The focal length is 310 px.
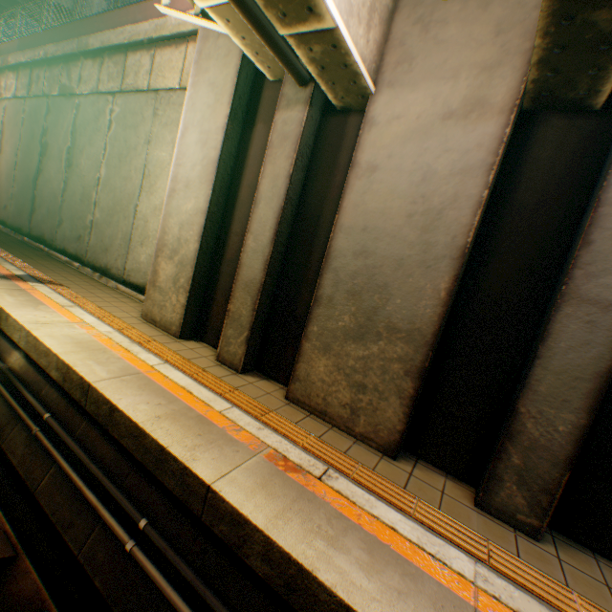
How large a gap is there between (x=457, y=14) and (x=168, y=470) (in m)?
5.53

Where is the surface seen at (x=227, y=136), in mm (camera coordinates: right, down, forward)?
(-1305, -2808, 5062)

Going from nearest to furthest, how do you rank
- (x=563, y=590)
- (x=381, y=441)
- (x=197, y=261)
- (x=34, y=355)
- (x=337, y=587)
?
(x=337, y=587) → (x=563, y=590) → (x=381, y=441) → (x=34, y=355) → (x=197, y=261)

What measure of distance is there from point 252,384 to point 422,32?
492cm

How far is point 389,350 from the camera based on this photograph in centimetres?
366

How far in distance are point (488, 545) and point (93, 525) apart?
3.66 meters

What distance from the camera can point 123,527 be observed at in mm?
2793

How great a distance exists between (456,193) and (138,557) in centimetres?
460

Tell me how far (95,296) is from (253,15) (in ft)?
19.6

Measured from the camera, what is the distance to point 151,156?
7.35 metres

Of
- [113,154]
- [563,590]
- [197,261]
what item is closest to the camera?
[563,590]

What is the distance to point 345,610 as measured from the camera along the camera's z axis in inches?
76.0

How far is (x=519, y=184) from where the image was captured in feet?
10.9

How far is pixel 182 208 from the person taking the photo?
217 inches

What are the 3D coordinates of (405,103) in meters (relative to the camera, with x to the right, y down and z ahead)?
(1.17, -2.38, 3.60)

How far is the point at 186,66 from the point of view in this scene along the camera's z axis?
6.69 meters

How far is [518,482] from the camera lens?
3.00 metres

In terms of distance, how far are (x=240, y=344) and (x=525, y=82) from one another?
4.61m

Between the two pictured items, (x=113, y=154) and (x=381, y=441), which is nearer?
(x=381, y=441)

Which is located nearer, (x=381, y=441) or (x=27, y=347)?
(x=381, y=441)

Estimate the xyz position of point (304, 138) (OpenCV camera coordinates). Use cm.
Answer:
(-2, -239, 436)

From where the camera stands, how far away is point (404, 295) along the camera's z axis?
3.58 m

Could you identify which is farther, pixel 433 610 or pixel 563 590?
pixel 563 590
